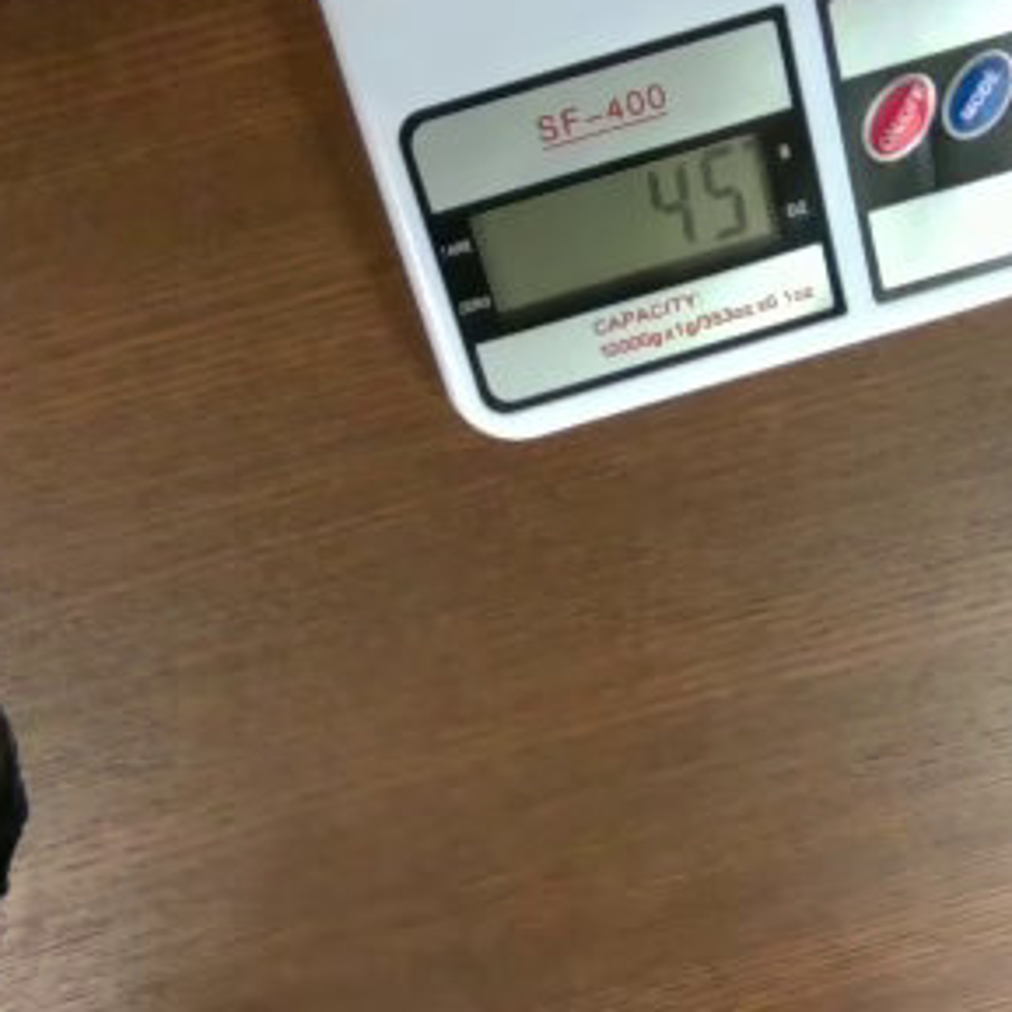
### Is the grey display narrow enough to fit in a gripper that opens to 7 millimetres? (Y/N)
N

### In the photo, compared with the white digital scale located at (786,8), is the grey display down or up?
down

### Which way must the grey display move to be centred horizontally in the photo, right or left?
left

